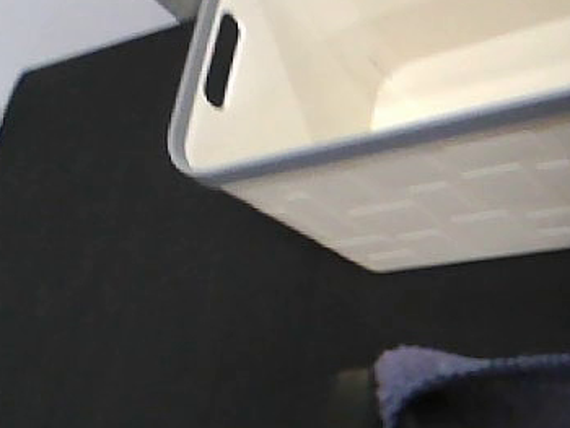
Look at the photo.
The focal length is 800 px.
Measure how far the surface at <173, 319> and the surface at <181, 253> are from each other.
approx 7.0 centimetres
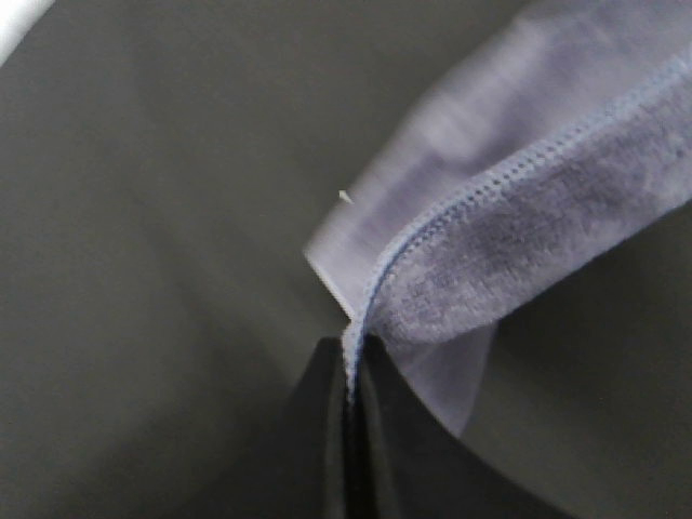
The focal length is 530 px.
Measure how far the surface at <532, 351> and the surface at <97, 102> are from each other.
approx 44.8 centimetres
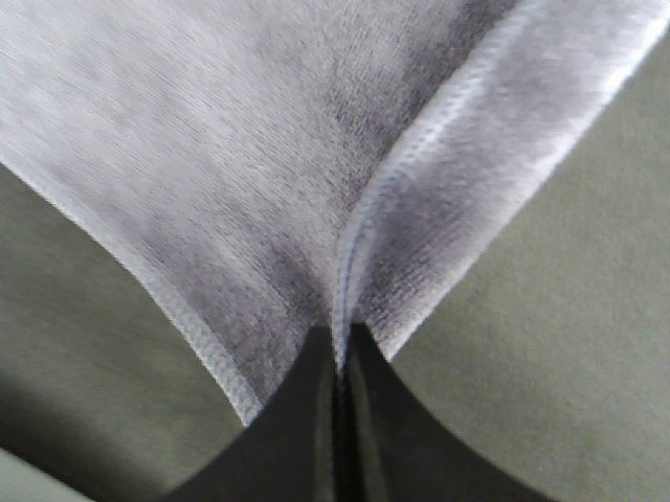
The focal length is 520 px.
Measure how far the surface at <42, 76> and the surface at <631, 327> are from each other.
approx 26.1 centimetres
